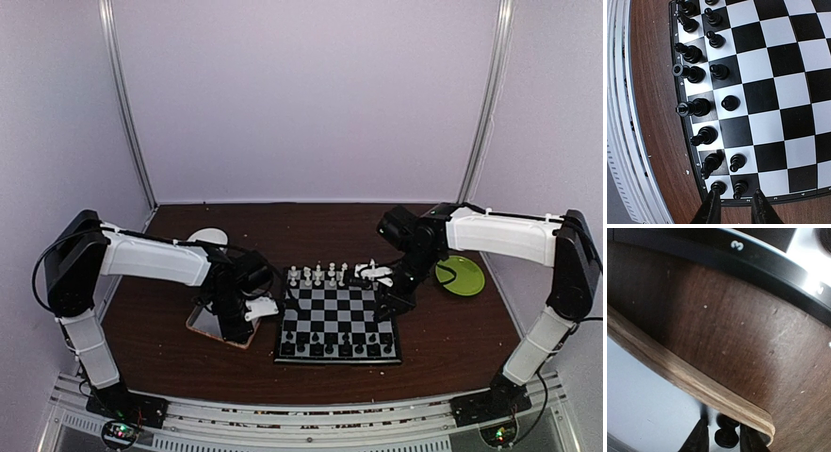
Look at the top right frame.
In gripper coordinates, how is the board at pixel <791, 116> offset from the fingertips?
right 0.055 meters / up 0.023 meters / forward 0.070 meters
Say whether the arm needs to shift left or right to align with the metal rail at pixel <614, 116>.
left
how far forward along the gripper's axis is the metal rail at pixel <614, 116> relative to the finger tips
0.139 meters
